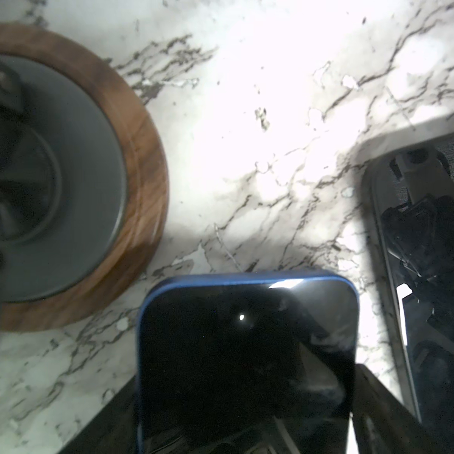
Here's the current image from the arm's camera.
Q: What left/right and up/down correction puts the blue-edged phone at <247, 342> dead ahead of the jaws? (in cm) Reply in plain English.
A: 0.1 cm left and 2.7 cm up to line up with the blue-edged phone at <247, 342>.
